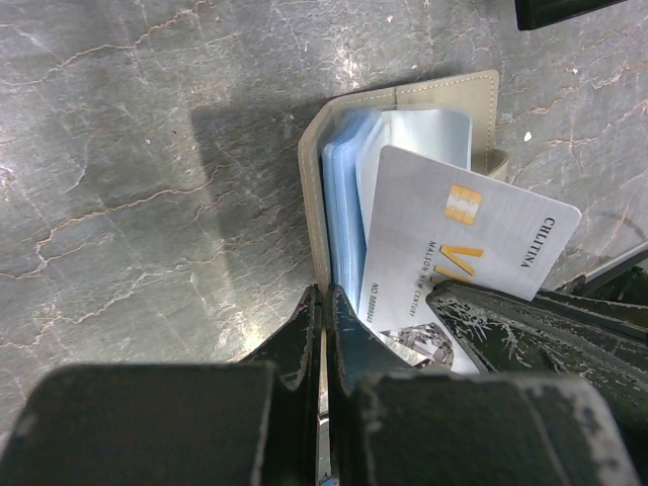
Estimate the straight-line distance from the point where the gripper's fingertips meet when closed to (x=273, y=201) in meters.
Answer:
0.053

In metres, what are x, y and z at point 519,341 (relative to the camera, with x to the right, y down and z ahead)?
(0.056, 0.029, 0.117)

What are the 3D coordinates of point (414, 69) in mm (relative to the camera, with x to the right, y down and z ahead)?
(41, -86, 193)

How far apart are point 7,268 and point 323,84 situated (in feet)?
0.449

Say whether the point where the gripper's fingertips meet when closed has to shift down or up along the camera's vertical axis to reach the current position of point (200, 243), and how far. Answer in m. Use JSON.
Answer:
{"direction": "up", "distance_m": 0.020}

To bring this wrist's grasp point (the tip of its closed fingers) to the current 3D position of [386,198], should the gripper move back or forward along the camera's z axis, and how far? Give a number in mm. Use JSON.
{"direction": "back", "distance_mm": 22}

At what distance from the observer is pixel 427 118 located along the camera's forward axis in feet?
0.567

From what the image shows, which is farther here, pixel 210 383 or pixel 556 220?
pixel 556 220

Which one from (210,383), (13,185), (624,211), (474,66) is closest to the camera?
(210,383)

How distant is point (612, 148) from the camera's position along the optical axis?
32.8 cm

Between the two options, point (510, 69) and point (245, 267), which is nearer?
point (245, 267)

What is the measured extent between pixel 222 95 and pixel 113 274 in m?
0.081

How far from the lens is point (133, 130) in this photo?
5.46 inches

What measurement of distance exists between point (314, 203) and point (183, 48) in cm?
7.3

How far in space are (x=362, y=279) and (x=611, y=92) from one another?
0.279m

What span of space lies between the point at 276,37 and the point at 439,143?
0.080 m

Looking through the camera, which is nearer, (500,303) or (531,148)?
(500,303)

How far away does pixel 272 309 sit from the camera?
0.199 metres

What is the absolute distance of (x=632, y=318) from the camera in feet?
0.359

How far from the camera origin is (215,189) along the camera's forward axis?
16.2 centimetres

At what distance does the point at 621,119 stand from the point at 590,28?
0.100 m

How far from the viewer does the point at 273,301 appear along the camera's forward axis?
0.649 ft

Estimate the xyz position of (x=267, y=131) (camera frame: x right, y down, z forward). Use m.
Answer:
(-0.026, -0.047, 0.165)

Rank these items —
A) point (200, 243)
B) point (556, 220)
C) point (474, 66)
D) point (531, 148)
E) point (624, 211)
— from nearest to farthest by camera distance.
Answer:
point (556, 220)
point (200, 243)
point (474, 66)
point (531, 148)
point (624, 211)

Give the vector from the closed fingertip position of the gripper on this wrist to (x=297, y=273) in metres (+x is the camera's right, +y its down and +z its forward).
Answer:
(-0.014, -0.005, 0.050)

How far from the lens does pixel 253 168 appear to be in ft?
0.549

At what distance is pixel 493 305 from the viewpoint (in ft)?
0.387
